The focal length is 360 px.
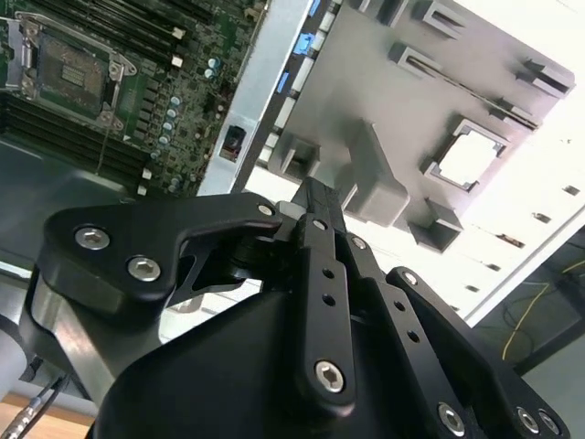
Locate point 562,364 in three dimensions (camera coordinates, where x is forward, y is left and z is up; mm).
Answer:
(1657, -1257, -680)

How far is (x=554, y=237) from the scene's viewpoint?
415mm

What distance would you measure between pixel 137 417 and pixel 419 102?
1.135 feet

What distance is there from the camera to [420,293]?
0.366 ft

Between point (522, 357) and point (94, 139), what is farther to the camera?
point (522, 357)

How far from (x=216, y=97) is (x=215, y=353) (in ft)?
0.98

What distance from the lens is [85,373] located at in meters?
0.07

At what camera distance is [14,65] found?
309 mm

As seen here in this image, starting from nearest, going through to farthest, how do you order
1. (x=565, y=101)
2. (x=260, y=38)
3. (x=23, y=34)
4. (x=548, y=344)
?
(x=260, y=38) → (x=23, y=34) → (x=565, y=101) → (x=548, y=344)

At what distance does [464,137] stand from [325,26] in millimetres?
162

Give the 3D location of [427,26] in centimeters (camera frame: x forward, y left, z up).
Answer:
(30.2, -11.5, 16.1)

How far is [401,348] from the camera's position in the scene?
0.08 m

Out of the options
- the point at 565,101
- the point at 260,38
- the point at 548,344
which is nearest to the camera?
the point at 260,38

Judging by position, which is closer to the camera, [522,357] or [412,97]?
[412,97]

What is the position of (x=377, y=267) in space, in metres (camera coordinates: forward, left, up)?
(0.116, -0.028, -0.016)

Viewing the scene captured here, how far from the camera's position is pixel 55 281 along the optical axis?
0.07 metres

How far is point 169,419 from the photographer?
0.05 m

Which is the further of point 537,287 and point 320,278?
point 537,287

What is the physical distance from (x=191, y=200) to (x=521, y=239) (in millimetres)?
437

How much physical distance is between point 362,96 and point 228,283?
275mm

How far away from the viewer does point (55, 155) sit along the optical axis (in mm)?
363

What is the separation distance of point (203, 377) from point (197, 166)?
32.6 cm

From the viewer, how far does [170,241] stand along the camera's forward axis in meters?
0.08
